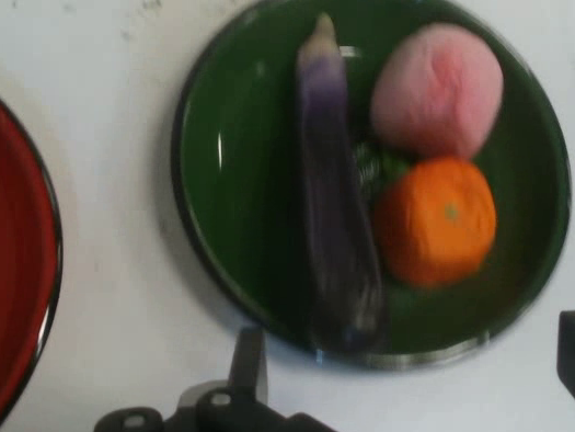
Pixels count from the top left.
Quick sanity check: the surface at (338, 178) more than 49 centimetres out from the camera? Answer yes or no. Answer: No.
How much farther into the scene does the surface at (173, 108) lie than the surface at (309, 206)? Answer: 5.6 centimetres.
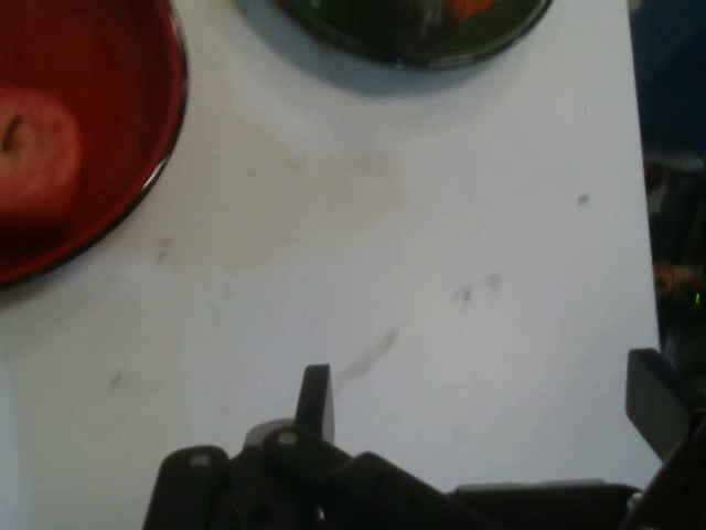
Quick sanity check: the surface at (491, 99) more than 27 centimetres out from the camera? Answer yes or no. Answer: Yes.
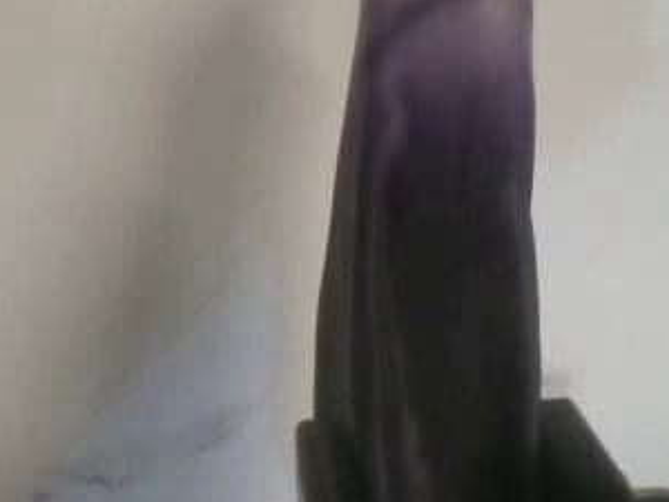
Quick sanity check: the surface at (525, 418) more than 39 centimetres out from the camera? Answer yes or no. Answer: No.
